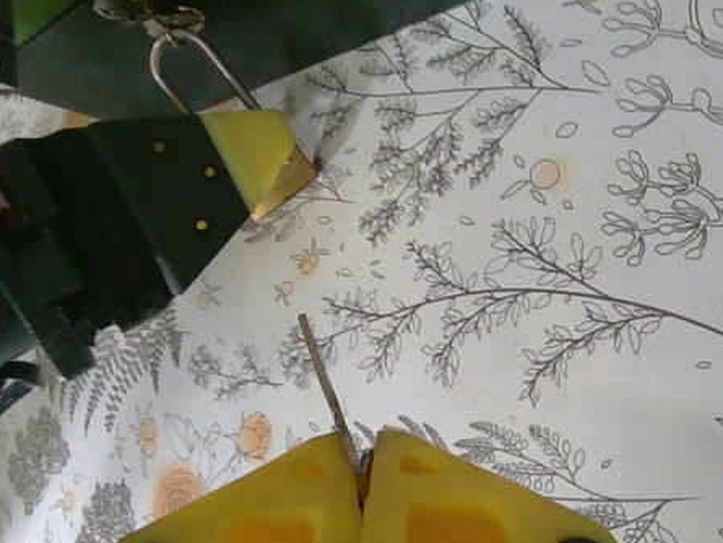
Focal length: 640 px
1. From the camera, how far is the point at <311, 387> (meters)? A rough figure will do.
Roughly 0.23 m
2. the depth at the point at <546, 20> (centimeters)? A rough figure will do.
Roughly 19 cm
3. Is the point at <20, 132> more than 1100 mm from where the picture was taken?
Nope
